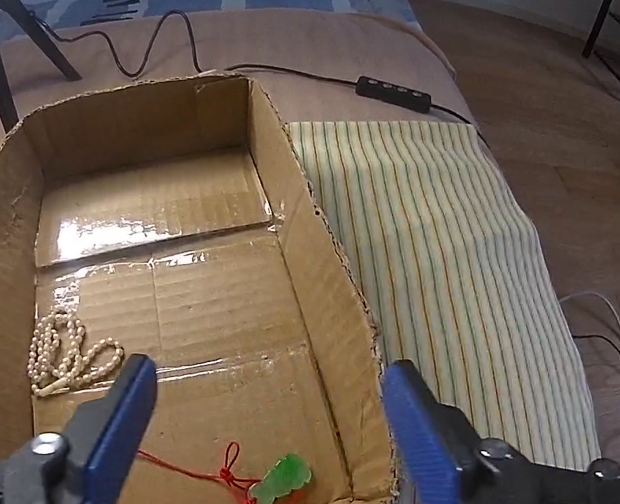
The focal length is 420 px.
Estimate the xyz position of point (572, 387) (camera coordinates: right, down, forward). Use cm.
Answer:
(17.4, 8.7, 22.7)

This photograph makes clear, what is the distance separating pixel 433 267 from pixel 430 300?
23mm

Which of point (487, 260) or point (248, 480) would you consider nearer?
point (248, 480)

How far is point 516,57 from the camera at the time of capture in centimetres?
120.2

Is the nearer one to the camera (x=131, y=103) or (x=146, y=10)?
(x=131, y=103)

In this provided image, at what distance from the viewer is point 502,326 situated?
0.793 ft

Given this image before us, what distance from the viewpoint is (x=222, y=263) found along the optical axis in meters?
0.241

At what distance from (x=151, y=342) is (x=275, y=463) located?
90mm

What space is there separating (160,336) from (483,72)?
1.211m

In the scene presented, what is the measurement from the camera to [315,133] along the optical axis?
31.7cm

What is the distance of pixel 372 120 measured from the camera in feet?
1.127

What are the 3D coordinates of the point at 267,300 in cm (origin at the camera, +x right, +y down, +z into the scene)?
(-2.3, 2.6, 23.1)

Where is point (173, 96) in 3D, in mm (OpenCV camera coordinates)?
(-87, -102, 253)

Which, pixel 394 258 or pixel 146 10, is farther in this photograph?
pixel 146 10

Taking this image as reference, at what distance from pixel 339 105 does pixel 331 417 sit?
0.260m

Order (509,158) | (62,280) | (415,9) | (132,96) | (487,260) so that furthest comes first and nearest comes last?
(415,9) → (509,158) → (487,260) → (132,96) → (62,280)

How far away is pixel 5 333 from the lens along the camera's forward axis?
0.571 feet

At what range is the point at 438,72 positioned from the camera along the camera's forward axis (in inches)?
16.60

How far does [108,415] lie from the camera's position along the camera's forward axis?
0.254 ft

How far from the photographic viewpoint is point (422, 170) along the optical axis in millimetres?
303

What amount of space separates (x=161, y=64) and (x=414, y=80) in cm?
25.7

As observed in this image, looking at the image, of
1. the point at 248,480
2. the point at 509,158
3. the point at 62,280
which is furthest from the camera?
the point at 509,158

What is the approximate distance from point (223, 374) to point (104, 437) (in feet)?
0.437
